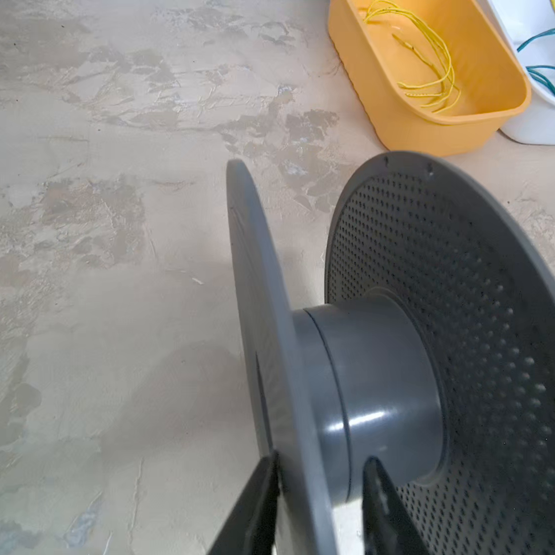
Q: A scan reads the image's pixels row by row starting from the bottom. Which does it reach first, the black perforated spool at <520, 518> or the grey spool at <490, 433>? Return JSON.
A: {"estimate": "the black perforated spool"}
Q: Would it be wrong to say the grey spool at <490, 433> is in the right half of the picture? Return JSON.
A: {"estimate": "no"}
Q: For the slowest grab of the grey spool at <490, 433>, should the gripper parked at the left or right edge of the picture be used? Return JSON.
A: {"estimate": "left"}
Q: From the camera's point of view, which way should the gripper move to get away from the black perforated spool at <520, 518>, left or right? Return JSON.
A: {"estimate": "left"}
